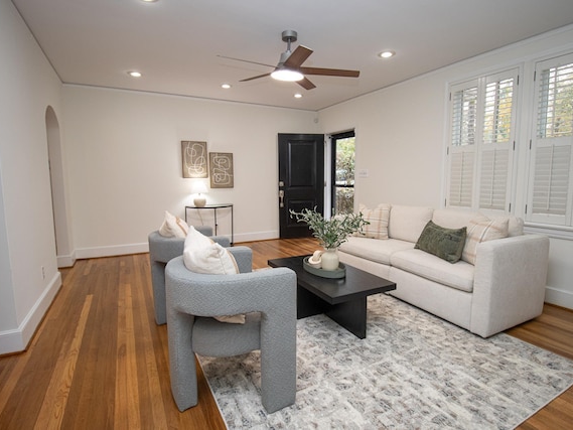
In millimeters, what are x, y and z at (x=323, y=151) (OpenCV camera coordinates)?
(791, -1340, 6575)

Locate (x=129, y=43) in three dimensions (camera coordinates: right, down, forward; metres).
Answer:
(-1.66, -1.81, 3.32)

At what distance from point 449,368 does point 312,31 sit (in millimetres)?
3112

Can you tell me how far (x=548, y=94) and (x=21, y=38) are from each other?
16.3 feet

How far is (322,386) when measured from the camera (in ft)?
6.30

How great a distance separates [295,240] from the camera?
6.41 meters

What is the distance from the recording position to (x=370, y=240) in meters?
3.93

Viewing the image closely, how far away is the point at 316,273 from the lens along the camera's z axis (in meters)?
2.68

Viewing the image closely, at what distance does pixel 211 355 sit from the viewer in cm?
169

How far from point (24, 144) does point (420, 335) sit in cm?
371

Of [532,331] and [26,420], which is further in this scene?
[532,331]

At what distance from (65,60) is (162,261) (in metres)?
3.08

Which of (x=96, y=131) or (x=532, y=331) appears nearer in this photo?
(x=532, y=331)

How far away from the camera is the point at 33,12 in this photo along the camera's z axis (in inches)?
107

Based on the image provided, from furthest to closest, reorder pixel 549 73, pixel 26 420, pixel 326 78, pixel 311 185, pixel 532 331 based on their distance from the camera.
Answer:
pixel 311 185
pixel 326 78
pixel 549 73
pixel 532 331
pixel 26 420

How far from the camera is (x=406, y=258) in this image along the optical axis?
10.2 ft

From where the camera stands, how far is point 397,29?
118 inches

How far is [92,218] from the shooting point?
16.4 feet

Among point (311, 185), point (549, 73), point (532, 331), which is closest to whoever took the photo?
point (532, 331)

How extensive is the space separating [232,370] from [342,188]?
502cm

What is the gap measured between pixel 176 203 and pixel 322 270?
12.2 feet

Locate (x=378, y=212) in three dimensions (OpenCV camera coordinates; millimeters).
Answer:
(1200, -27, 4056)

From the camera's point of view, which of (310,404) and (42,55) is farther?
(42,55)
